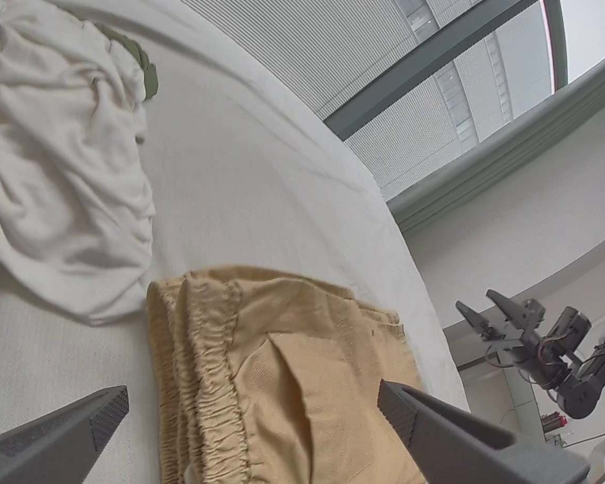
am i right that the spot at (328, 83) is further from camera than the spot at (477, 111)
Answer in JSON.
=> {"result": false}
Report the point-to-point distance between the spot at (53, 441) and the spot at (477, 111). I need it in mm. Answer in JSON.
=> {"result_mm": 2095}
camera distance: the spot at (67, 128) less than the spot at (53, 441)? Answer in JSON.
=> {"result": false}
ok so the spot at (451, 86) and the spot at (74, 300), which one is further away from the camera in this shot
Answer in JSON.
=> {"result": "spot at (451, 86)"}
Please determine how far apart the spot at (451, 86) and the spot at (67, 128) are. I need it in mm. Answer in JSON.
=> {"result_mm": 1841}
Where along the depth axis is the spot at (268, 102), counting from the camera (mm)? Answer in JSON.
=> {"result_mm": 622}
